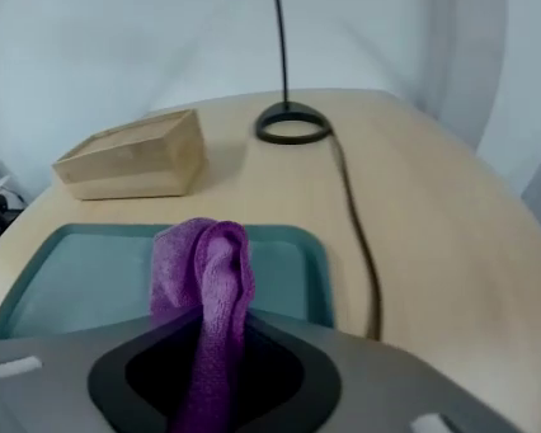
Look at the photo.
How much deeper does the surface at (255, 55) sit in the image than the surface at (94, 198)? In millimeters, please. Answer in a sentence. The surface at (255, 55) is more remote from the camera than the surface at (94, 198) by 330 mm.
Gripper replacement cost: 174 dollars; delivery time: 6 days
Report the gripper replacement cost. 174 dollars
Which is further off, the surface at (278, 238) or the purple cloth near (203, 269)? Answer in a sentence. From the camera's viewpoint, the farther of the surface at (278, 238) and the purple cloth near (203, 269) is the surface at (278, 238).
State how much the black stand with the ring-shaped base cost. Can't tell from the photo
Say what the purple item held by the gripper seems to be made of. It seems to be made of a soft, fuzzy fabric.
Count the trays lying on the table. One tray
